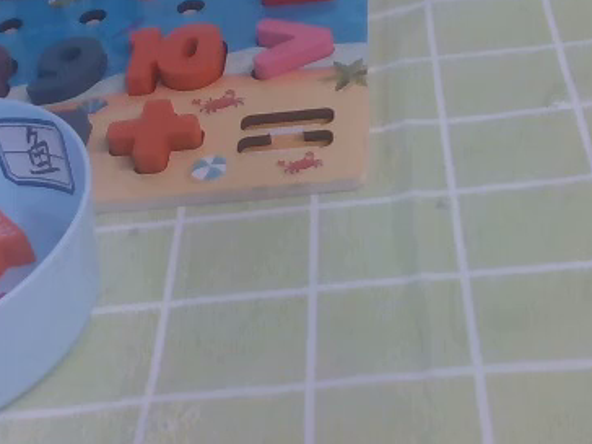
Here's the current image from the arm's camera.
### Looking at this photo, what's the depth of the board at x=347, y=139? [cm] Roughly is fine.
38 cm

### Let me check the distance from the board at x=347, y=139 to the spot at x=365, y=264. [cm] Roughly is fine.
7 cm

### How far from the spot at x=474, y=412 is the spot at x=69, y=397? [cm] Roughly is fine.
13 cm

### camera to the spot at x=474, y=412 distance pls
[cm] Roughly is fine.
28 cm

